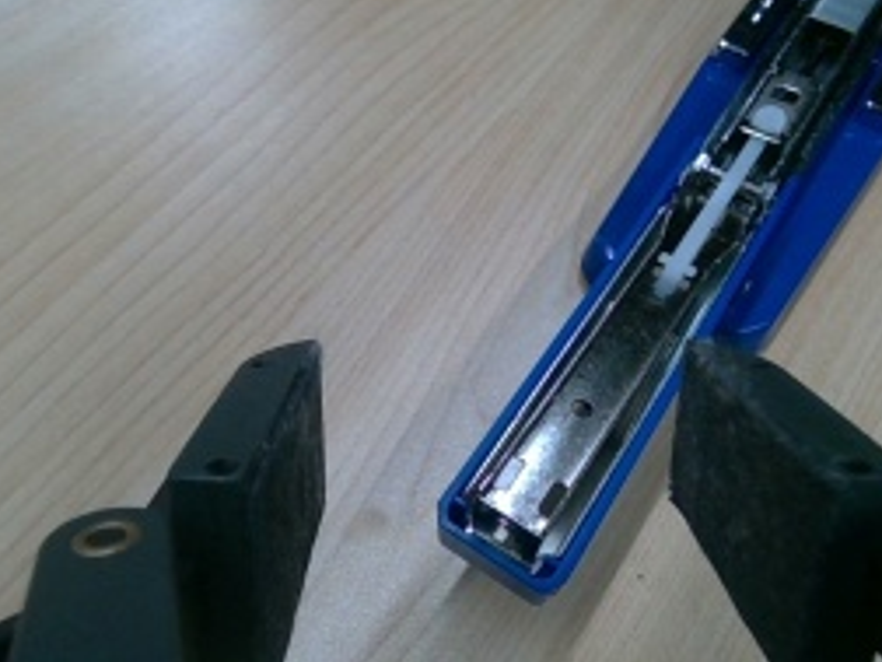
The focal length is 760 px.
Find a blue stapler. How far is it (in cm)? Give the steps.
Pixel: (778, 134)
Edges: (616, 203), (783, 311)
Span in the image = sqrt((783 - 616)**2 + (311 - 203)**2) = 199 px
Physical span ~ 4.9 cm
Distance = focal length * physical span / span in the image = 760 * 4.9 / 199 = 18.7 cm
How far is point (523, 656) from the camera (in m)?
0.154
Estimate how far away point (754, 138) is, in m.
0.178
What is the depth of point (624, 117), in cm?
22.8
